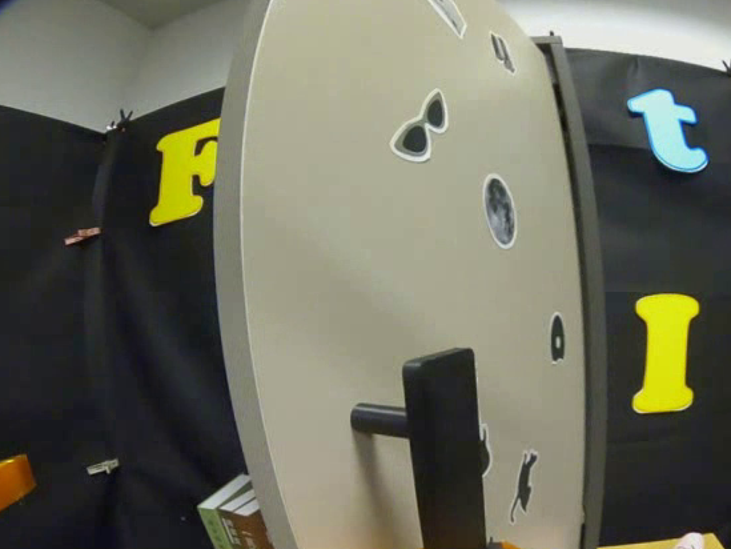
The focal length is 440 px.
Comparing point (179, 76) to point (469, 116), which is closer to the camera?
point (469, 116)

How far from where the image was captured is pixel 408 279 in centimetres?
16.6

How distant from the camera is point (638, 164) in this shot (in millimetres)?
859

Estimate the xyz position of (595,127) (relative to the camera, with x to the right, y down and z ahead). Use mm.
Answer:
(526, -439, 888)

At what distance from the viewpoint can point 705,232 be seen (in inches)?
31.79

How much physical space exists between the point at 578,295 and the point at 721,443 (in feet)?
3.015

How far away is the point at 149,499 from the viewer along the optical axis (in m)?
0.985

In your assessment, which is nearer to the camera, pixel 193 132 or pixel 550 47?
pixel 550 47

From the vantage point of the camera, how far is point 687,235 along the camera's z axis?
819mm

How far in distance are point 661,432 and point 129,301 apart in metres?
1.451

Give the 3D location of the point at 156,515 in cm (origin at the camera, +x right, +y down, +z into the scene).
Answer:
(-67.8, 74.0, 98.2)

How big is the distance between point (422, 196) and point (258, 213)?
0.273 feet

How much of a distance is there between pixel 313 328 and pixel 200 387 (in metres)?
1.031

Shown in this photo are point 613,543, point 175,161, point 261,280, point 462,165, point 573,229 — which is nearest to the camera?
point 261,280

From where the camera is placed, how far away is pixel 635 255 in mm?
847

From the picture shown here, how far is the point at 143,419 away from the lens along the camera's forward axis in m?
1.023

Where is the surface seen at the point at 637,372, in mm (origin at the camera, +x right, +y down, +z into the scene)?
(629, 241, 825)

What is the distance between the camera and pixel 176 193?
3.625 ft

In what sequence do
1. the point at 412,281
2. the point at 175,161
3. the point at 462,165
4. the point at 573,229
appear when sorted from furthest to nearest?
1. the point at 175,161
2. the point at 573,229
3. the point at 462,165
4. the point at 412,281

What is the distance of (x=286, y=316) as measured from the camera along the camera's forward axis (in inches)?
4.80

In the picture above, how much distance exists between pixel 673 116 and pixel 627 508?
119.6 cm

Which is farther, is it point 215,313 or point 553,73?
point 215,313

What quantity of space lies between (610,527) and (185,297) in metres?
1.320
